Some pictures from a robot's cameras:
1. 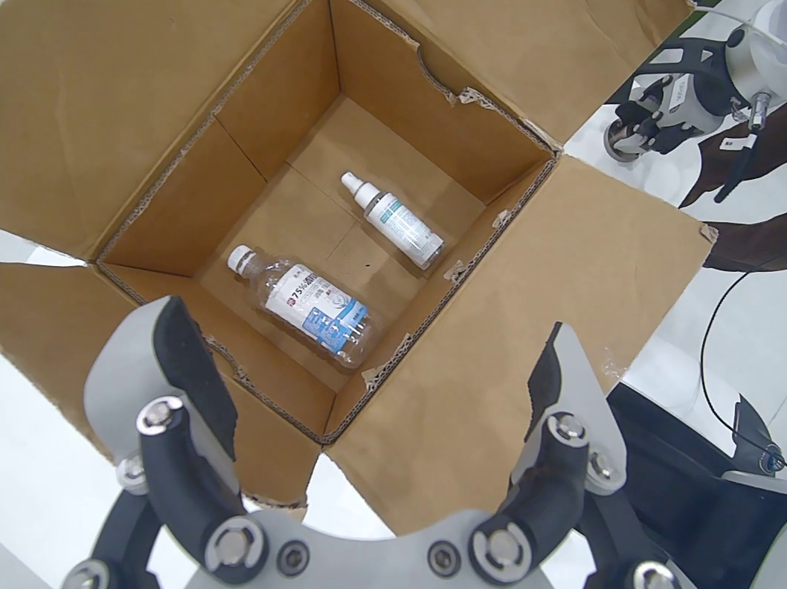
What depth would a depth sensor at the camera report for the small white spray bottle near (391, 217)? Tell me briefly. Somewhere near 15.3in.
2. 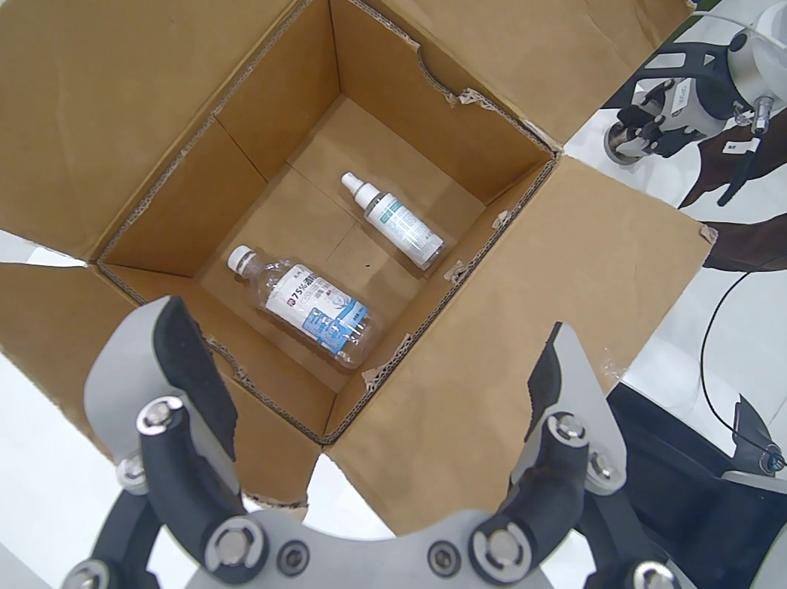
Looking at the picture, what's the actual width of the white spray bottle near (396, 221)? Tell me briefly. 1.6in, roughly.
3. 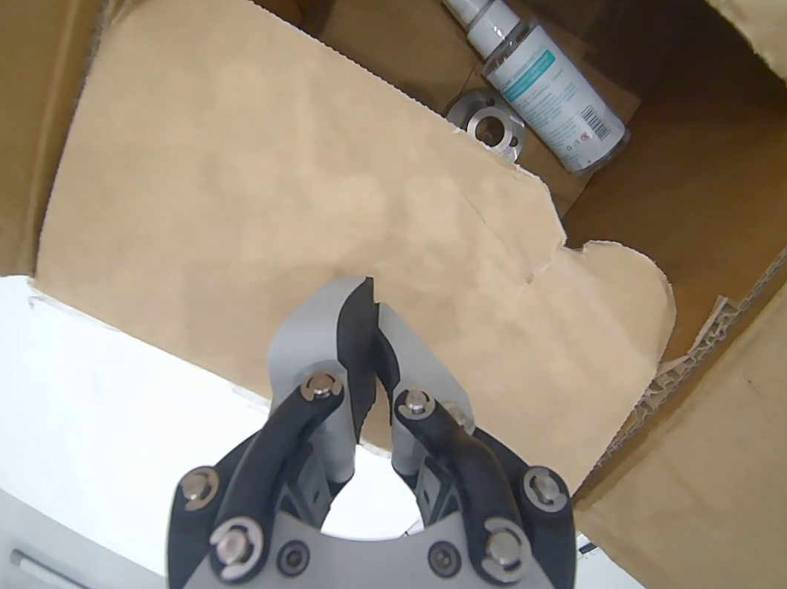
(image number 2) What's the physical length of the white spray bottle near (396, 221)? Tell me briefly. 5.6in.
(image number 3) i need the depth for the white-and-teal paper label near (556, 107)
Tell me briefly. Roughly 7.9in from the viewpoint.
